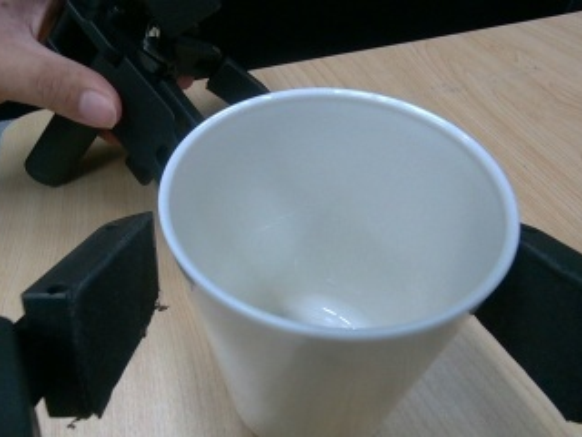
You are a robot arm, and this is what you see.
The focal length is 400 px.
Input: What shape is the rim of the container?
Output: Round
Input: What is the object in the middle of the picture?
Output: It is a white cup.
Input: Is the surface at [513, 394] nearer to the camera than the surface at [461, 146], or the other way round?
Output: the surface at [461, 146]
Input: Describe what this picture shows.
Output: An empty white cup stands on a light wooden surface between black gripper fingers, with a hand holding a black device behind it.
Input: The surface at [451, 392] or the cup near [342, 237], which one's closer?
Output: the cup near [342, 237]
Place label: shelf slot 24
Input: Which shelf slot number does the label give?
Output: Slot 24
Input: Would you say the surface at [153, 197] is behind the surface at [339, 303], depth-wise, from the camera's view? Answer yes or no.
Output: yes
